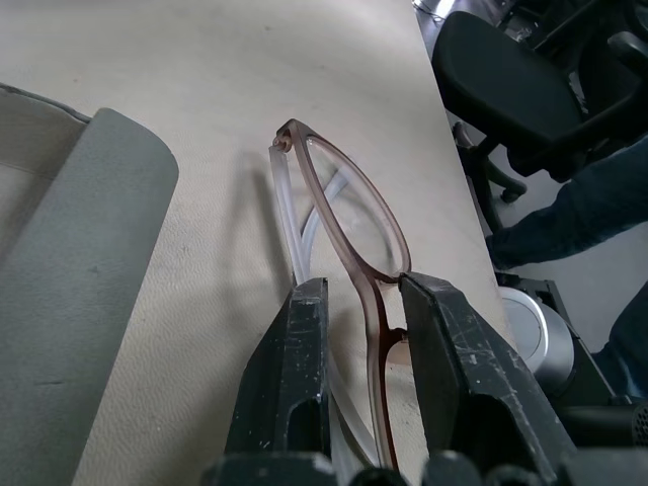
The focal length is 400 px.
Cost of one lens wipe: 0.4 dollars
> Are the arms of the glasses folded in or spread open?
The arms of the glasses are folded in.
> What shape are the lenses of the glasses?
Rounded
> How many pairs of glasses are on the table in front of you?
There is one pair of glasses.
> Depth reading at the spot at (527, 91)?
907 mm
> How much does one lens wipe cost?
0.4 dollars
